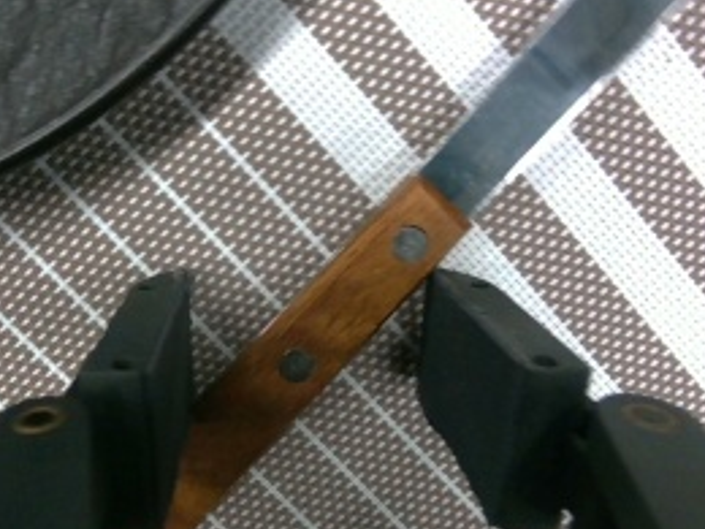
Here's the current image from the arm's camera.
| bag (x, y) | Not in frame. |
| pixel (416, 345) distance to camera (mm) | 125 |
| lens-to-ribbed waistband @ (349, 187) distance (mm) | Not in the image. |
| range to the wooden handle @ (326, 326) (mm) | 104 |
